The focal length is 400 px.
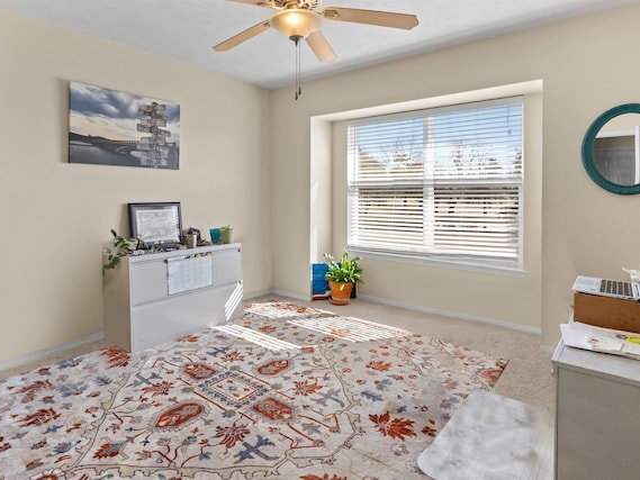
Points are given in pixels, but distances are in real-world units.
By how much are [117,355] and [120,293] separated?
19.6 inches

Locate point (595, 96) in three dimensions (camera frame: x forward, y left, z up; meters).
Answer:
(2.99, -2.07, 1.08)

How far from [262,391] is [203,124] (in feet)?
9.75

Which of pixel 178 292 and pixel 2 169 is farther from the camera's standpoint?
pixel 178 292

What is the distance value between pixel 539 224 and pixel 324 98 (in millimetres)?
2659

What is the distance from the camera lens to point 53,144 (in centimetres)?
318

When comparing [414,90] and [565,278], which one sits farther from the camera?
[414,90]

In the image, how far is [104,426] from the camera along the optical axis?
85.9 inches

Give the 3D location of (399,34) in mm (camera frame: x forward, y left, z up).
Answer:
(3368, -679, 1751)

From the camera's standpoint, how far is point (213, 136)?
14.5ft

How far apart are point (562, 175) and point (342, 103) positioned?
2356mm

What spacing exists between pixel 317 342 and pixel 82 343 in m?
2.06

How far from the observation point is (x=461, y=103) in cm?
406

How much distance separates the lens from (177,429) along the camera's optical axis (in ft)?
7.07

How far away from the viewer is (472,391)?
8.56ft

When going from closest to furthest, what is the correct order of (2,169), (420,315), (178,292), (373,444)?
(373,444), (2,169), (178,292), (420,315)

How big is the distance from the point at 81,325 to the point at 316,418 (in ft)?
7.81

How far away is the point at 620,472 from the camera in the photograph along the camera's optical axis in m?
1.35

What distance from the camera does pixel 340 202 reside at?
5133mm

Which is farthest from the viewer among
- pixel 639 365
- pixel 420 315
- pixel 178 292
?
pixel 420 315

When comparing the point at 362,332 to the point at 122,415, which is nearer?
the point at 122,415

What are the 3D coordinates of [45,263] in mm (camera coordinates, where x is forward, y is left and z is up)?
(3180, 2230, -192)

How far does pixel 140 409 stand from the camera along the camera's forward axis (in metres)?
2.36
